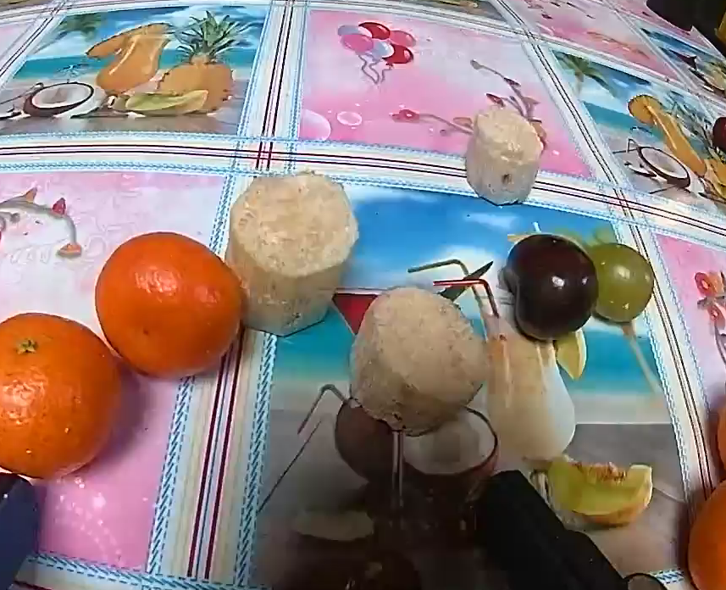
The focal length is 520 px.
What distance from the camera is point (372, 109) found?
207 millimetres

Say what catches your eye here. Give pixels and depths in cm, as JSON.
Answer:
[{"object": "green grape", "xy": [619, 281], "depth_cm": 14.8}, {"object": "dark plum", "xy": [551, 288], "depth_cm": 13.7}]

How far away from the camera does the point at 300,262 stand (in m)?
0.111

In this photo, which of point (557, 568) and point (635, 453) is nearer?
point (557, 568)

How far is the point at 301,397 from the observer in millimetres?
126

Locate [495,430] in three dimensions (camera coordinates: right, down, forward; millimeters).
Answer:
(35, 34, 129)

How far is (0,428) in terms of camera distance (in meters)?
0.080

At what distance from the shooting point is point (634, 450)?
132mm

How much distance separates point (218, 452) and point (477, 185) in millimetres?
126

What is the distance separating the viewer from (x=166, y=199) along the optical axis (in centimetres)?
16.0

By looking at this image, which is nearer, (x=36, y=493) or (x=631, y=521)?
(x=36, y=493)

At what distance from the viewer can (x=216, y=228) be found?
6.11 inches

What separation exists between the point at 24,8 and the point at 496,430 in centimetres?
36.4

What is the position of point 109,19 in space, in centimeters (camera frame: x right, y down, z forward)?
(-13.6, -16.2, 24.3)

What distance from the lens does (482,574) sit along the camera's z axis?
10.6 cm

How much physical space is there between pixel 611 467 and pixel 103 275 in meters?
0.140

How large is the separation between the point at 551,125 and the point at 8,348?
23.1 centimetres

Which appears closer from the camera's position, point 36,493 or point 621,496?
point 36,493
